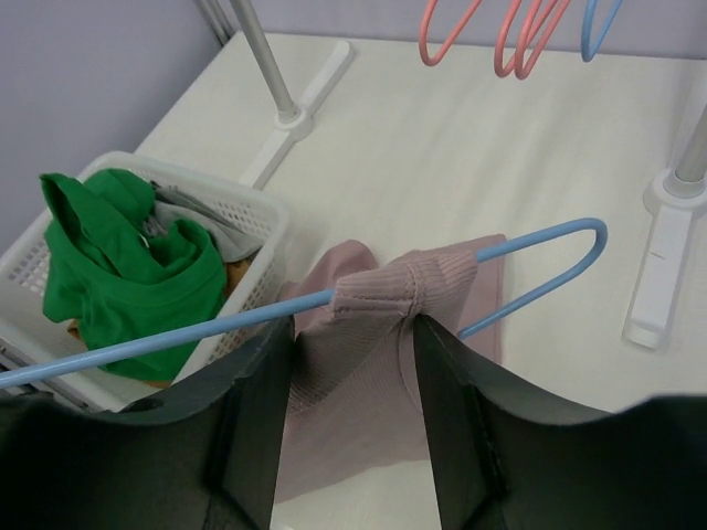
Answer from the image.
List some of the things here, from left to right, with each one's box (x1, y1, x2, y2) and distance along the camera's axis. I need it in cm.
1. white plastic basket: [0, 152, 288, 411]; 48.2 cm
2. green cloth: [41, 169, 226, 382]; 42.4 cm
3. gray cloth: [144, 188, 262, 263]; 49.7 cm
4. white clothes rack: [231, 0, 354, 189]; 65.2 cm
5. white clothes rack: [624, 106, 707, 349]; 44.1 cm

